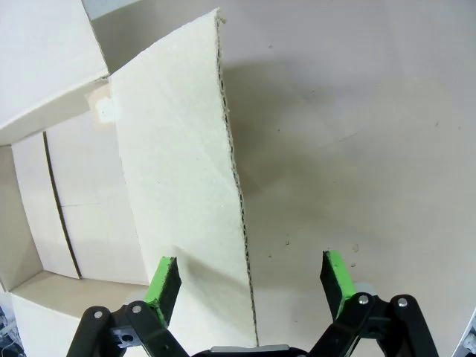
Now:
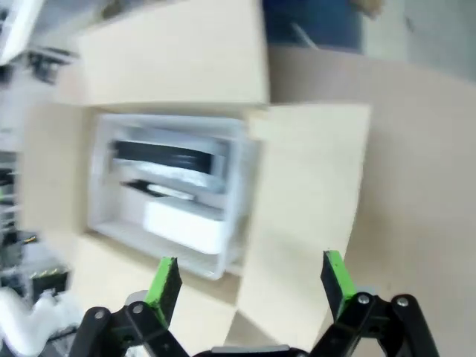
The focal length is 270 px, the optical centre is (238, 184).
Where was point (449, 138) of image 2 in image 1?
[383, 41]
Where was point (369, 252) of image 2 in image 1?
[318, 215]
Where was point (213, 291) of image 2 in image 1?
hidden
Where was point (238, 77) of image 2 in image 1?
[63, 56]
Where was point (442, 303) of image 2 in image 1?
[431, 246]
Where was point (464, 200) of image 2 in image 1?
[425, 115]
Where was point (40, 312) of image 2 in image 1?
out of view
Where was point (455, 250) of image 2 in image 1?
[430, 180]
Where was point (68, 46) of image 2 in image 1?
out of view
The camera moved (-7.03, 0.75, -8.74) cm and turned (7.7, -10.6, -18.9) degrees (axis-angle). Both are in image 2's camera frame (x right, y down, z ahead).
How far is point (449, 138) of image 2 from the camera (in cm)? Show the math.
Match in image 1: (383, 41)
Lens distortion: too large to triangulate
Depth ≈ 28.5 cm
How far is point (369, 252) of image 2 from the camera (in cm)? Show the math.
Match in image 1: (318, 215)
Lens distortion: too large to triangulate
Depth ≈ 33.6 cm
